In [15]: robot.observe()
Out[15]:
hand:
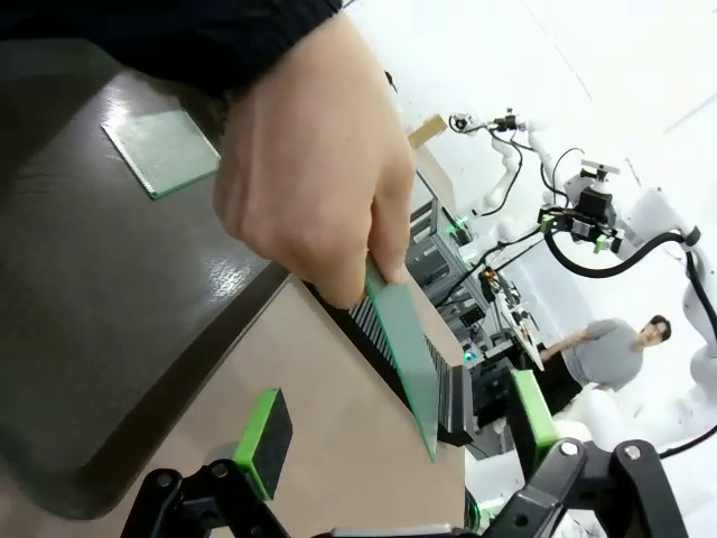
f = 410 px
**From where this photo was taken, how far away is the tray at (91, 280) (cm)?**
26.6

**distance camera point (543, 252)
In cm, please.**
228.4

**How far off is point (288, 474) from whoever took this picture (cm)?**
32.6

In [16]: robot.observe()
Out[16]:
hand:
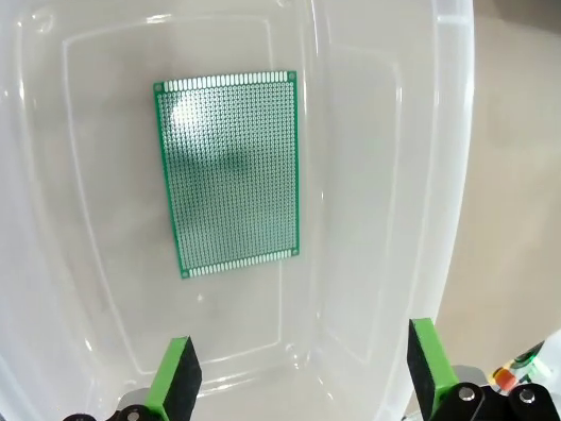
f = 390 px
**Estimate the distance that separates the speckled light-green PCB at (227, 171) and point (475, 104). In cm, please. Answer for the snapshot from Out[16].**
20.6

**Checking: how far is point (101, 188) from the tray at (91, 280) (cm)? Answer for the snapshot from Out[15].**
10.1

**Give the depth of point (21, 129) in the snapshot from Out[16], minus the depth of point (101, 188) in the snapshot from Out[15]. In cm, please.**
-14.2

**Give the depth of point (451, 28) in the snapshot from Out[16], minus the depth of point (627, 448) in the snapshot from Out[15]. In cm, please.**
5.0

